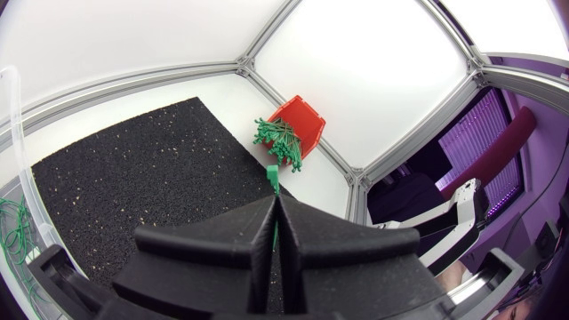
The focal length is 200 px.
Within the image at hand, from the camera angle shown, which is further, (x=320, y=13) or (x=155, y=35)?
(x=320, y=13)

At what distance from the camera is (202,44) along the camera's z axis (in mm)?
540

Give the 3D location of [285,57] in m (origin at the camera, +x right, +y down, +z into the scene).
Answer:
(0.040, -0.361, 0.774)

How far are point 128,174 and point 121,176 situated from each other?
0.047ft

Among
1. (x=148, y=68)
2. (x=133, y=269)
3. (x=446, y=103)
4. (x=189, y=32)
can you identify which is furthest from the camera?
(x=446, y=103)

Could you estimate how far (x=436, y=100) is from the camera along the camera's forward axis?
1.978 feet

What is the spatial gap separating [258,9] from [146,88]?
457 mm

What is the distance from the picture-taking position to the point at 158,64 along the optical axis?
0.455 meters

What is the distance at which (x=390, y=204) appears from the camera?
92.5cm

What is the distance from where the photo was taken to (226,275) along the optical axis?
3.5cm

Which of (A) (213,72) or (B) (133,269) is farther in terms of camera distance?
(A) (213,72)

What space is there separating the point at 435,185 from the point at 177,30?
4.081ft

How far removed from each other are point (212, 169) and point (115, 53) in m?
0.346

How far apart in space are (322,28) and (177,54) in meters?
0.537

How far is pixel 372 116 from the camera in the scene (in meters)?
0.738

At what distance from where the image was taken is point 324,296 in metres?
0.029

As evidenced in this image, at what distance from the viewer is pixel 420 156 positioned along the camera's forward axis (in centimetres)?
157.2

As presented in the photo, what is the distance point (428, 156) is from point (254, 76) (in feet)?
5.784

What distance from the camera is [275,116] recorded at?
1.784 feet

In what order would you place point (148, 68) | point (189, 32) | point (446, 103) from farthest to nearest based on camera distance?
point (446, 103)
point (189, 32)
point (148, 68)

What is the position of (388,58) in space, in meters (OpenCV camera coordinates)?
(0.427, -0.329, 0.627)

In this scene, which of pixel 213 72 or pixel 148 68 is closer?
pixel 148 68

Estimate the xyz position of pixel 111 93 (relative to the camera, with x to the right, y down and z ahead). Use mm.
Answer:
(-367, -114, 328)
